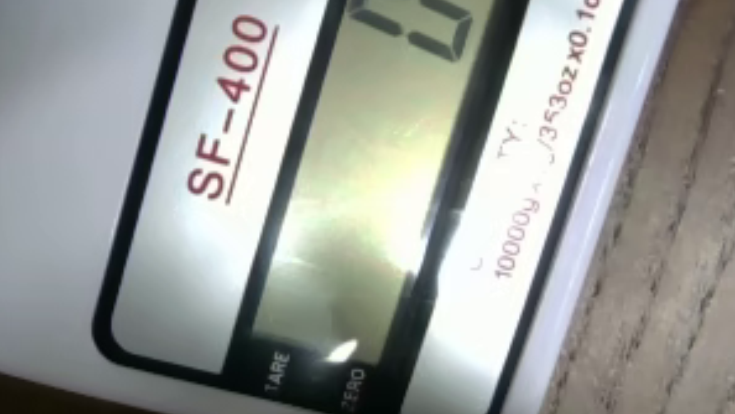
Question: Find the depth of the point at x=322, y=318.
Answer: 0.103m

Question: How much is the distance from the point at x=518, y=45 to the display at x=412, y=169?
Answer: 0.021m

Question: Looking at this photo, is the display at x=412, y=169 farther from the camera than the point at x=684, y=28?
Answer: no

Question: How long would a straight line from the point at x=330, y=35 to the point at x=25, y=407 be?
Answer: 0.072m

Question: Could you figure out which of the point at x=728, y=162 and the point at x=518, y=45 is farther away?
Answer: the point at x=728, y=162

